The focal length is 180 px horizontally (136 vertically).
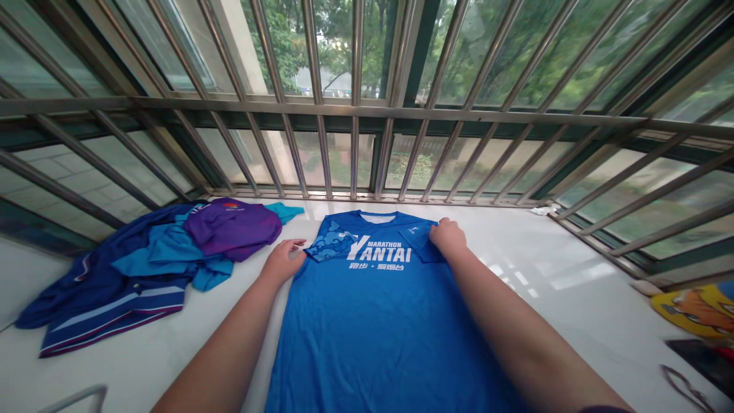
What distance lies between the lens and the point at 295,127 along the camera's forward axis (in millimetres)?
611

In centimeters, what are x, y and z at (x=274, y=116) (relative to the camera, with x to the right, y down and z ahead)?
(-26.6, -34.2, 54.2)

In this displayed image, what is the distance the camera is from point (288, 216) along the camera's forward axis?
2.135 ft

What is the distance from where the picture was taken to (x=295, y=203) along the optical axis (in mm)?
747

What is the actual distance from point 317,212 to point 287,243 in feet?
1.224

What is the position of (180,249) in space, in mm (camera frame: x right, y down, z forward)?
(-440, 158, 432)

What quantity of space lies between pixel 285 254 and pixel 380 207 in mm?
436

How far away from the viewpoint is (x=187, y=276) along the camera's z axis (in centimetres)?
43.8

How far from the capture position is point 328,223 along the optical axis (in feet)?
2.081

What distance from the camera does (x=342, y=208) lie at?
2.690ft

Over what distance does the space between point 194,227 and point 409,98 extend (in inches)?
28.83

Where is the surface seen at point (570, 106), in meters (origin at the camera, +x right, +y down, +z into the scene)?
(0.610, -0.365, 0.517)

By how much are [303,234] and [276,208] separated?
0.872 ft

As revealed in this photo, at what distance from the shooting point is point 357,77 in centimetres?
42.7

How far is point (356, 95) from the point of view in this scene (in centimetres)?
45.5

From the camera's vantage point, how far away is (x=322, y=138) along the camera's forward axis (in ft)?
1.801

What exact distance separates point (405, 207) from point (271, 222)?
51.1 centimetres
